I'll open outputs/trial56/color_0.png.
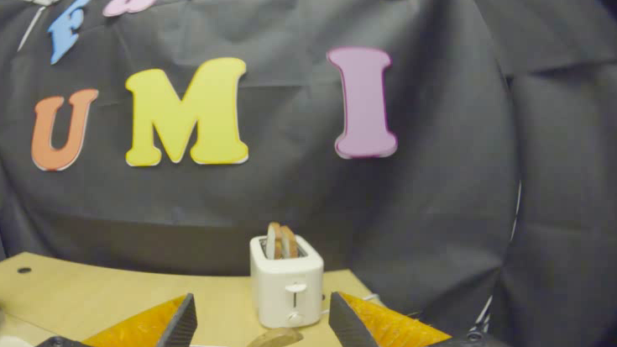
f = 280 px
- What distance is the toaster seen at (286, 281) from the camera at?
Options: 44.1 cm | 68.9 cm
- 44.1 cm
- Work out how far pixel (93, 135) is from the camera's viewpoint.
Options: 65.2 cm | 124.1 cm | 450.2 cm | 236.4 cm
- 65.2 cm
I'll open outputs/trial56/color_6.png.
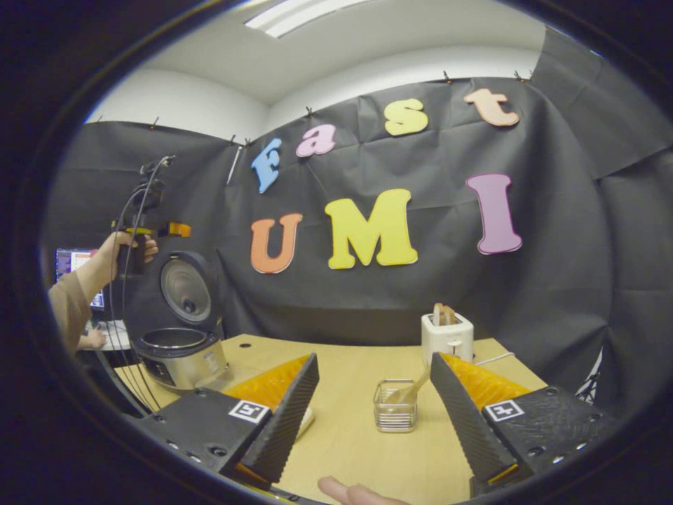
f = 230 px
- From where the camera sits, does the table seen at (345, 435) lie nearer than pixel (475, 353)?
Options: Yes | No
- Yes
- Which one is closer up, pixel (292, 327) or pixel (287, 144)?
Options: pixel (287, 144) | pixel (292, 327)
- pixel (292, 327)
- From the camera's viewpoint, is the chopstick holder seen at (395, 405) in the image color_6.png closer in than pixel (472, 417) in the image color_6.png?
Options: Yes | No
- No
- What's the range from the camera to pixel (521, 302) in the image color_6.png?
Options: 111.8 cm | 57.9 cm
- 57.9 cm
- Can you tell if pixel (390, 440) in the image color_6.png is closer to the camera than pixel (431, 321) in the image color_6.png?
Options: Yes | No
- Yes
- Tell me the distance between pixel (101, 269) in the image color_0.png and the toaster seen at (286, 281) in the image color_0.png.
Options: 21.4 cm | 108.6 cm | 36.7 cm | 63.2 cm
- 63.2 cm
